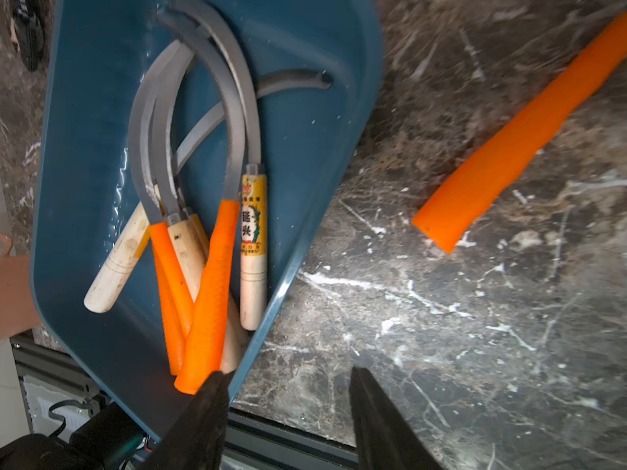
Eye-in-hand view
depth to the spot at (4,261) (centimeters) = 28.6
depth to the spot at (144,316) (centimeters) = 29.7
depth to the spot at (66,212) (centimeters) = 24.2
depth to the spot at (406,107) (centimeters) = 19.3
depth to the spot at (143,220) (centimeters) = 21.9
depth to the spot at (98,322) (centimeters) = 27.2
